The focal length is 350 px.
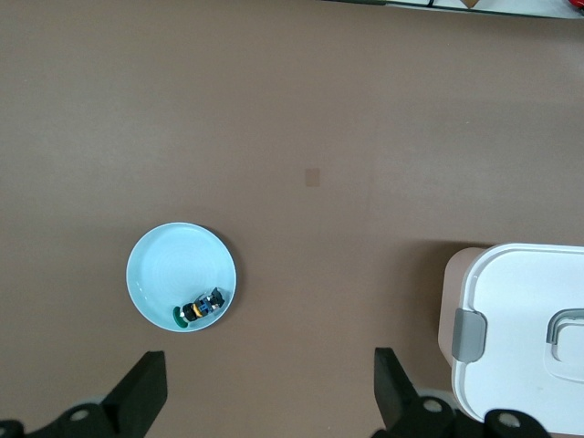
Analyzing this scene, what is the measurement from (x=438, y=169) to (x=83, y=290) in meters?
0.64

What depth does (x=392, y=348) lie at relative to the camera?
23.54 inches

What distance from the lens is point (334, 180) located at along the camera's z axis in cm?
58.1

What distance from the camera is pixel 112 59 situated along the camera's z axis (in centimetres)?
58.1

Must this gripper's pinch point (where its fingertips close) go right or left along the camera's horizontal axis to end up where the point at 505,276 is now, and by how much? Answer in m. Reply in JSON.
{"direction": "right", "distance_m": 0.269}

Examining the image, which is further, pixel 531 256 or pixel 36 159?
pixel 36 159

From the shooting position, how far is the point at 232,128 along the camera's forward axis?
0.58 m

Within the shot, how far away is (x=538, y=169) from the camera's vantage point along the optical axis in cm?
56.7

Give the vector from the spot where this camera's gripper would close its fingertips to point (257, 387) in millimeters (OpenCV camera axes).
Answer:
(-54, 223, 447)

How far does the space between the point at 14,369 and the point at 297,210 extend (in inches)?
22.84

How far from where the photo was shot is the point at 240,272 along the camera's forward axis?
59.9 cm

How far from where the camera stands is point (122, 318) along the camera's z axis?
0.61 m

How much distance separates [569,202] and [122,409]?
684mm

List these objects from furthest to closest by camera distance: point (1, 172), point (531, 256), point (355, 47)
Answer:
point (1, 172)
point (355, 47)
point (531, 256)

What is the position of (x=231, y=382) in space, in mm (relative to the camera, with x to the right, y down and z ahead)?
(-111, 278, 613)

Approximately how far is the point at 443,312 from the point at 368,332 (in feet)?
0.41

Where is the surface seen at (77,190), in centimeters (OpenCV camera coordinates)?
(-37.2, -5.6, 59.9)

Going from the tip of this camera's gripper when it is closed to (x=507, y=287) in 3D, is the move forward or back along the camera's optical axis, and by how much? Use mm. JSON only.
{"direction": "forward", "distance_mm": 266}

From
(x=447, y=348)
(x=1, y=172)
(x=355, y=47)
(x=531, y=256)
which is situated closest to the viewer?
(x=531, y=256)

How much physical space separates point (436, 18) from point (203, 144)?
16.68 inches

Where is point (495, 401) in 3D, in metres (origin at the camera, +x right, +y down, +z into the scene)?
(0.253, 0.226, 0.443)

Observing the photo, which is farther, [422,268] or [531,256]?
[422,268]

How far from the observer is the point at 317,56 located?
0.57m

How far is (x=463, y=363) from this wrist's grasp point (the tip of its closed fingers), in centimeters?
37.3

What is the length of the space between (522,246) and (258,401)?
18.91 inches

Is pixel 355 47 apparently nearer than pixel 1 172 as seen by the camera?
Yes

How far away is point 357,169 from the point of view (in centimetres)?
57.8
